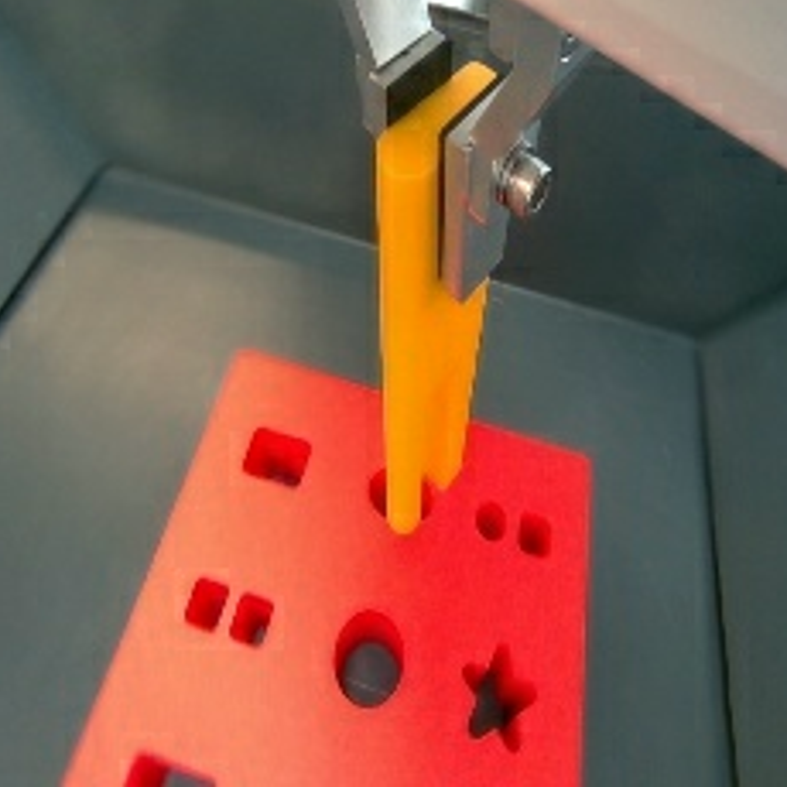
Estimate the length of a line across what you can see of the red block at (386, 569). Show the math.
Actual size: about 23.5 cm
Edge pixels: (152, 569), (586, 569)
Size in pixels = 586 - 152 = 434 px
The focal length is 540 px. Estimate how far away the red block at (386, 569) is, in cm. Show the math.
Depth = focal length * actual size / size in pixels = 540 * 23.5 / 434 = 29.2 cm
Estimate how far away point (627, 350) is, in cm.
43.2
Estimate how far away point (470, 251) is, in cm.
13.9
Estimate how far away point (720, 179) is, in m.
0.37
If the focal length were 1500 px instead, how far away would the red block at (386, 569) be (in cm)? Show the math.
Depth = focal length * actual size / size in pixels = 1500 * 23.5 / 434 = 81.2 cm
